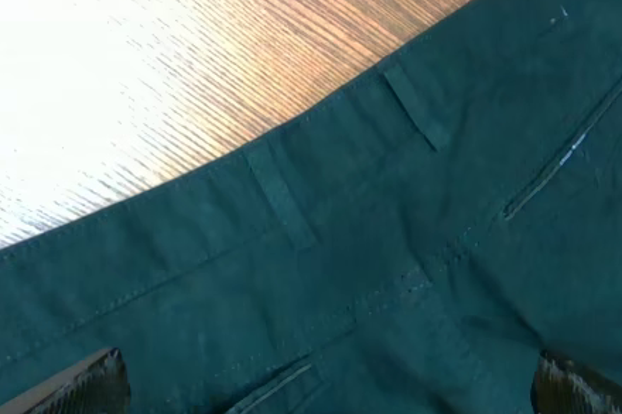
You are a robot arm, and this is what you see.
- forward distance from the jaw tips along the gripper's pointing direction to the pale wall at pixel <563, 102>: not found
- sideways move to the welt pocket at pixel <568, 150>: right by 13.3 cm
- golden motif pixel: not in view
